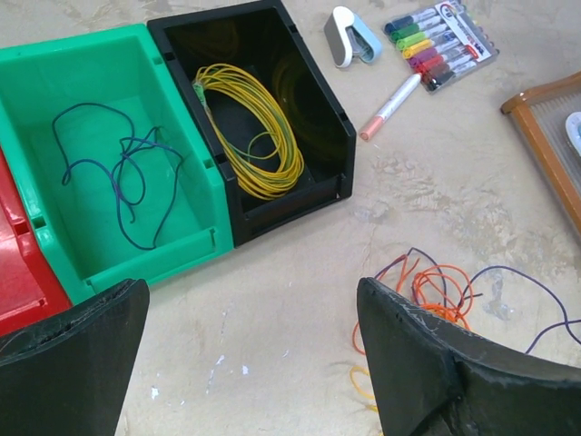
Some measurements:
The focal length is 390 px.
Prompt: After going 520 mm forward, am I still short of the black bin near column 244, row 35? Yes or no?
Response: No.

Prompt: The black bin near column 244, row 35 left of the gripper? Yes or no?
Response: Yes.

